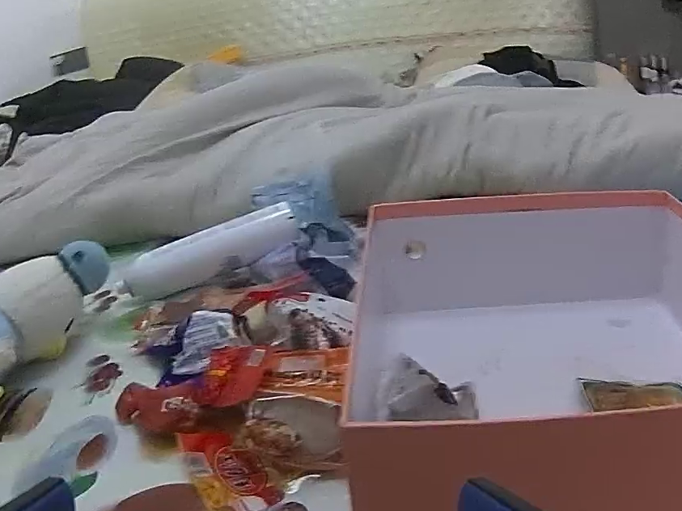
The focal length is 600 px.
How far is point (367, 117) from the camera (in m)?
0.894
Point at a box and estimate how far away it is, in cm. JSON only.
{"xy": [529, 293], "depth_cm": 57.0}
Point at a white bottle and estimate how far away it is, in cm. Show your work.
Pixel: (237, 242)
Endpoints: (122, 288), (296, 220)
Size in the image = √((296 − 122)² + (288 − 220)²) = 187 px
Physical size ≈ 22.7 cm
Distance = focal length × physical size ÷ size in the image = 600 × 22.7 ÷ 187 = 72.8 cm
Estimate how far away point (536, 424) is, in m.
0.254
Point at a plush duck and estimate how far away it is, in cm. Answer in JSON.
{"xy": [21, 316], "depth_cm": 59.4}
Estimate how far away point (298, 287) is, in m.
0.620
